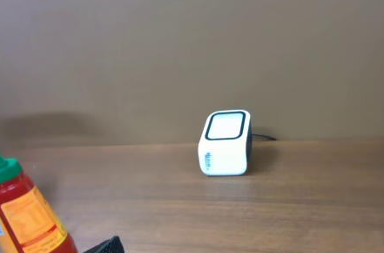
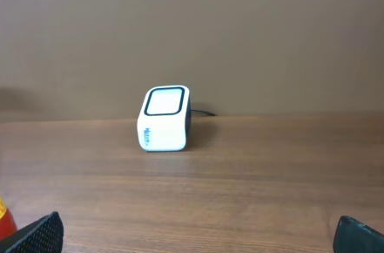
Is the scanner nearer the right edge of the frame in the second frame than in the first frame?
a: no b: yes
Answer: a
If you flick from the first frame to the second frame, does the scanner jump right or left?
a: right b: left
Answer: b
